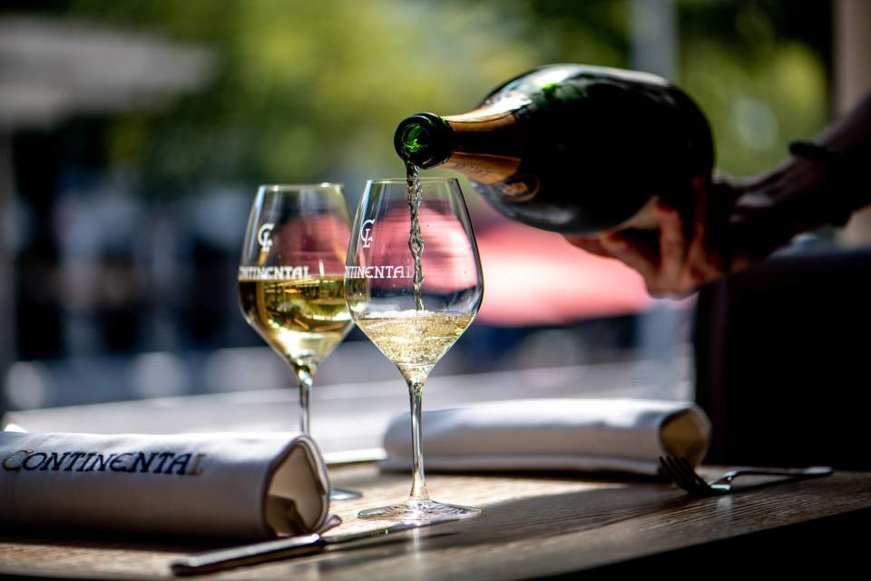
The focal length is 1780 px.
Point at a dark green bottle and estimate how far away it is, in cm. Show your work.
Pixel: (572, 146)
Endpoints: (395, 143), (713, 152)
Span in pixels = √((713 − 395)² + (152 − 143)²) = 318 px
True span ≈ 21.8 cm
Depth = focal length × true span / span in pixels = 1780 × 21.8 / 318 = 122.0 cm
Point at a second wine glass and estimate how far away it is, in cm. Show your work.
Pixel: (298, 279)
Endpoints: (290, 186), (334, 499)
Span in pixels = √((334 − 290)² + (499 − 186)²) = 316 px
True span ≈ 21.1 cm
Depth = focal length × true span / span in pixels = 1780 × 21.1 / 316 = 118.9 cm
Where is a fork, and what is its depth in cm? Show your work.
Pixel: (725, 481)
Endpoints: (669, 476), (830, 472)
Span in pixels = √((830 − 669)² + (476 − 472)²) = 161 px
True span ≈ 10.2 cm
Depth = focal length × true span / span in pixels = 1780 × 10.2 / 161 = 112.8 cm
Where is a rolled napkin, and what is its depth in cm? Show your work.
Pixel: (552, 437)
Endpoints: (384, 442), (708, 431)
Span in pixels = √((708 − 384)² + (442 − 431)²) = 324 px
True span ≈ 22.4 cm
Depth = focal length × true span / span in pixels = 1780 × 22.4 / 324 = 123.1 cm
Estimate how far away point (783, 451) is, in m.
1.591
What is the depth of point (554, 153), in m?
1.197
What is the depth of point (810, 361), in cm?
158.9
